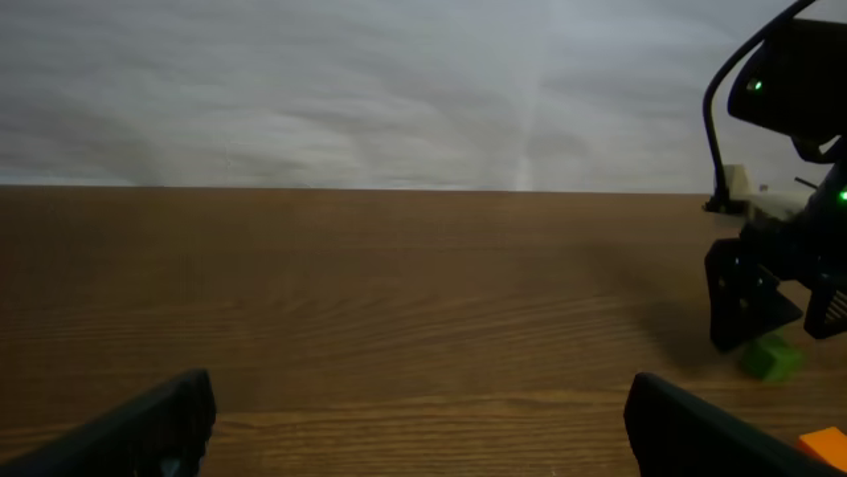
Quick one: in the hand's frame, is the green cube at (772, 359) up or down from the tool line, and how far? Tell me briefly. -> Move 169mm down.
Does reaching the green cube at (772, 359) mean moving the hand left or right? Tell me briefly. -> Easy: right.
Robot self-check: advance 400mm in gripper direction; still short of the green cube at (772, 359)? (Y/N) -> N
